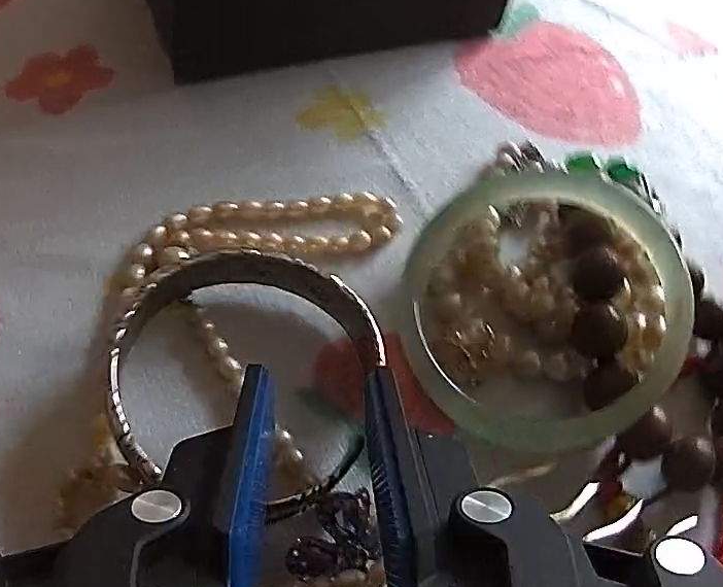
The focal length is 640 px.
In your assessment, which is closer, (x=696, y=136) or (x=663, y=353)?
(x=663, y=353)

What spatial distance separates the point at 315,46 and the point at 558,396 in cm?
13.3

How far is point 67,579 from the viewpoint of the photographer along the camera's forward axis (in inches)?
2.52

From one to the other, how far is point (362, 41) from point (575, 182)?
93mm

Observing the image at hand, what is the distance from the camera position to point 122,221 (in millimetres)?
158

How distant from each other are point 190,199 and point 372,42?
89 millimetres

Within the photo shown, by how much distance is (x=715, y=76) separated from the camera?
0.25 metres

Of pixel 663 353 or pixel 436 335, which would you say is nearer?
pixel 663 353

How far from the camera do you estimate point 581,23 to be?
0.823 ft

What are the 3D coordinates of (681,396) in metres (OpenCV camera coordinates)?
(0.086, 0.030, 0.155)

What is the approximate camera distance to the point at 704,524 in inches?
5.39

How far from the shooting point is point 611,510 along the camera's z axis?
0.442ft

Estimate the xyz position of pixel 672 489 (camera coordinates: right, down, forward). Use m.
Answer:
(0.074, 0.048, 0.133)

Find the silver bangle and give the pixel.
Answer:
[218,274]

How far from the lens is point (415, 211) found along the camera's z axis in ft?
0.58

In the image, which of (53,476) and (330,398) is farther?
(330,398)

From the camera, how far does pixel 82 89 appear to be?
0.596 ft

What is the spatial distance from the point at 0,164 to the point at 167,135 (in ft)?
0.17
